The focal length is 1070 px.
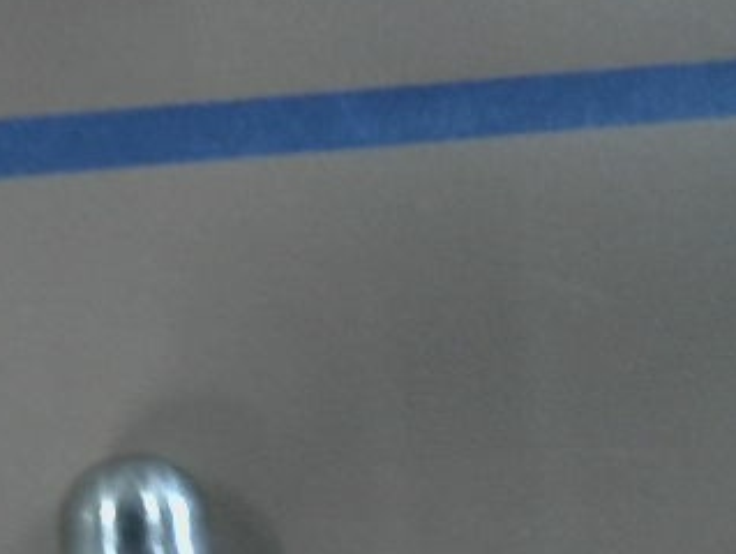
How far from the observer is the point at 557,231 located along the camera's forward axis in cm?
21.1

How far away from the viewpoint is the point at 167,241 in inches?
7.86

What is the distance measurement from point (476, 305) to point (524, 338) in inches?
0.44

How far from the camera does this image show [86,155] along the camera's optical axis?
199 millimetres

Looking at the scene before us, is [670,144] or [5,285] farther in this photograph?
[670,144]

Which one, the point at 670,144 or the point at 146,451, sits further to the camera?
the point at 670,144

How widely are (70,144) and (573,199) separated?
3.76 inches

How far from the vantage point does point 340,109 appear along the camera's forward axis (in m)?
0.21

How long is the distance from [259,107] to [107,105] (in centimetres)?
2.8

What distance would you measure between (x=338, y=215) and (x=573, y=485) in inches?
2.67

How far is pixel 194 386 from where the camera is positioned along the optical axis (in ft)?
0.65

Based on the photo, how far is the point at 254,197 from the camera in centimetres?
20.3

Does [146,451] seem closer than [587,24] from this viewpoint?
Yes

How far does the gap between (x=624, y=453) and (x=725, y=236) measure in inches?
1.80

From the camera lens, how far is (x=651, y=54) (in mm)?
217

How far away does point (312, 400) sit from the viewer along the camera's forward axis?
20.1 cm

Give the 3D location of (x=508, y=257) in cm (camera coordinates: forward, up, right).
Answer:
(20.9, 0.3, 2.6)

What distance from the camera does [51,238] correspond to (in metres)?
0.20

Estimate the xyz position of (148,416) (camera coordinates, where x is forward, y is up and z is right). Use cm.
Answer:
(19.6, -2.6, -4.1)

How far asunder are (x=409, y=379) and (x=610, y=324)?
0.04 metres

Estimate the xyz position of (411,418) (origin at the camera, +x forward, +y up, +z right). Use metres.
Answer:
(0.204, -0.027, 0.008)
